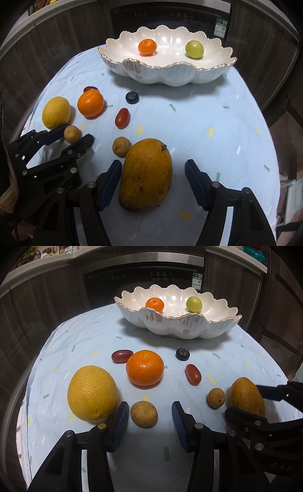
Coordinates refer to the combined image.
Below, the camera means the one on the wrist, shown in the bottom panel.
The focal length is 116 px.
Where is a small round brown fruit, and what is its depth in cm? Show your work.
Pixel: (144, 414)
Endpoints: (131, 419), (156, 410)
Apparent size = sqrt((156 - 131)**2 + (419 - 410)**2) = 27 px
Physical size ~ 2.5 cm
Distance from the camera = focal length * physical size / apparent size = 116 * 2.5 / 27 = 10.7 cm
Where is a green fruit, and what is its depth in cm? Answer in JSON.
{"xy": [194, 304], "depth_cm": 25.5}
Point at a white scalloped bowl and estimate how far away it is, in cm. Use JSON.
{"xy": [189, 328], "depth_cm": 14.9}
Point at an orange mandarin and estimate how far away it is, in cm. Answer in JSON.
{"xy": [145, 370], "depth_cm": 12.5}
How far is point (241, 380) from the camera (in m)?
0.106
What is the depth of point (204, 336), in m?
0.177
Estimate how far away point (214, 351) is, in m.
0.184
